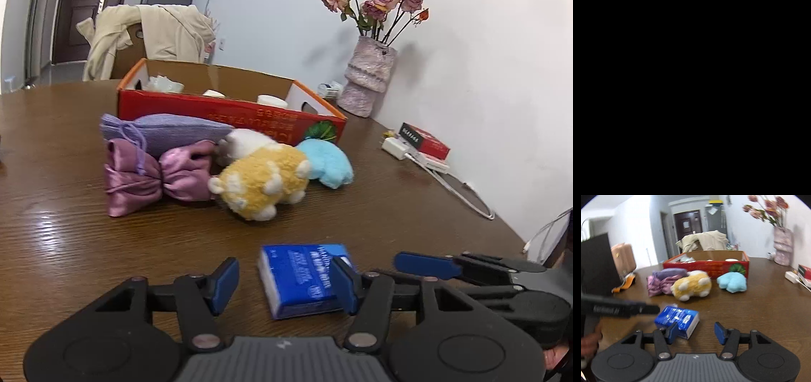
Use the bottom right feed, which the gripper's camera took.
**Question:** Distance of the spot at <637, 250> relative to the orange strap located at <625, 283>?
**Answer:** 2.77 metres

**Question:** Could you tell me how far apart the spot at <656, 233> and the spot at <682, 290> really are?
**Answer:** 3.17 metres

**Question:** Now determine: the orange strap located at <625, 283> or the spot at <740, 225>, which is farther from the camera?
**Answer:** the spot at <740, 225>

